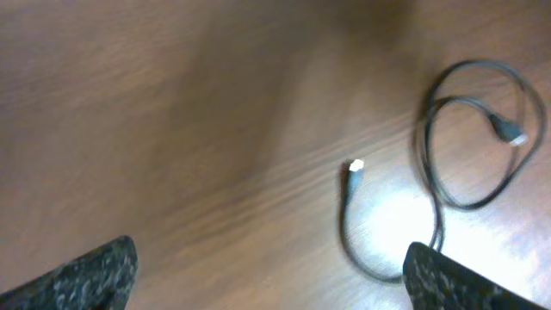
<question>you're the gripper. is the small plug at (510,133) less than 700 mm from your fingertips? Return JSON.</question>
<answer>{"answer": true}</answer>
